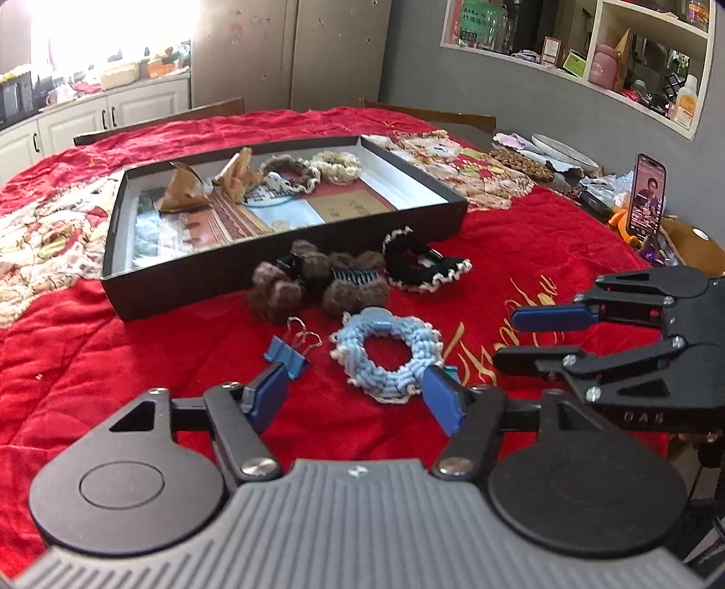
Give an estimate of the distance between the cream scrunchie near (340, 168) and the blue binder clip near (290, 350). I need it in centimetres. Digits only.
24.9
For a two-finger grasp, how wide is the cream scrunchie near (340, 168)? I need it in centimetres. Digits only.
6.1
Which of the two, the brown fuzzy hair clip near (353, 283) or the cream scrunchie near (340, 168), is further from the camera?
cream scrunchie
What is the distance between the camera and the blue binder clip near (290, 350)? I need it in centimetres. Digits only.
19.4
